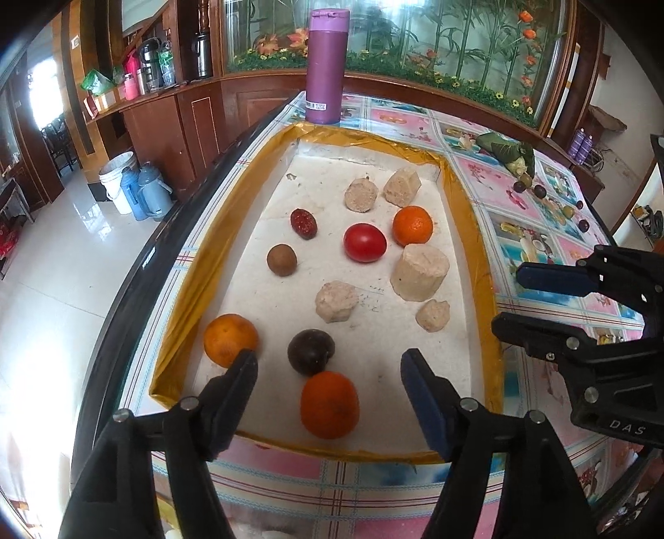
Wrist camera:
1. how far past the surface at (398, 115) is the surface at (263, 81), depth-wise
About 50.2 centimetres.
2. Find the distance between the surface at (379, 344) and the camera.
About 16.1 centimetres.
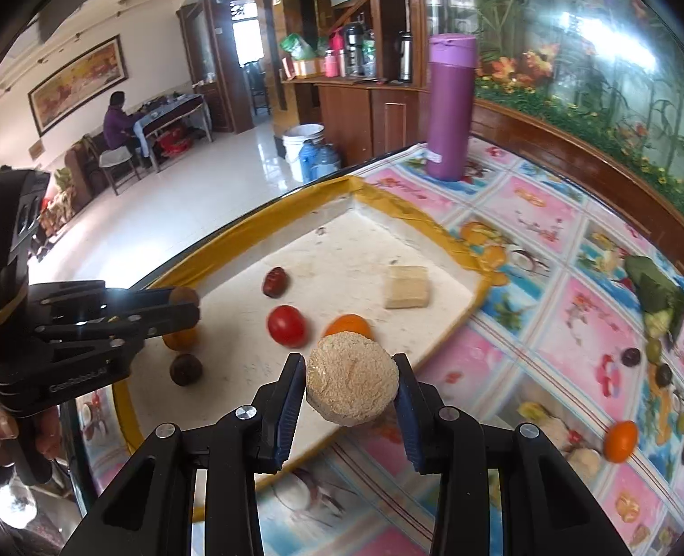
3. Find the distance between the surface at (497, 248) and the camera.
About 26.5 centimetres.
